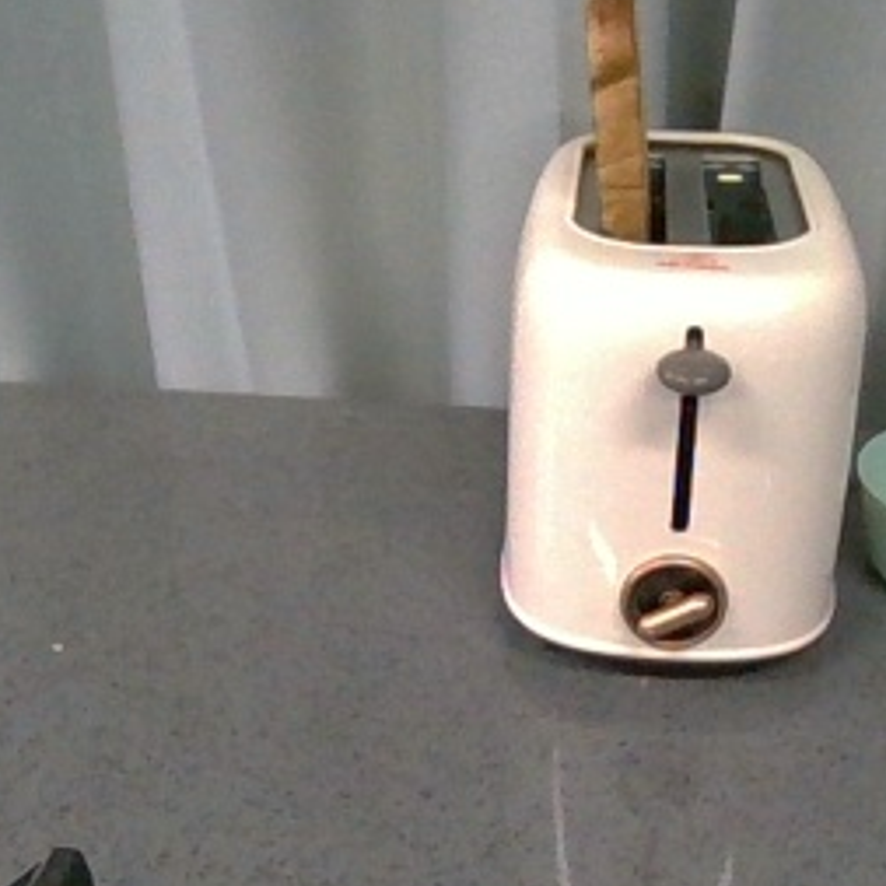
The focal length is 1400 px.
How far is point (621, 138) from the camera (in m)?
0.535
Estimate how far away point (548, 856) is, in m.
0.469
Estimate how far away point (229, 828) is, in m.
0.479
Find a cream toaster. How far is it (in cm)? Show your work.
Location: (681, 400)
Edge pixels: (513, 390), (856, 405)
Span in pixels = √((856 - 513)² + (405 - 390)²) = 343 px
Physical span ≈ 12.3 cm
Distance = focal length × physical span / span in pixels = 1400 × 12.3 / 343 = 50.2 cm
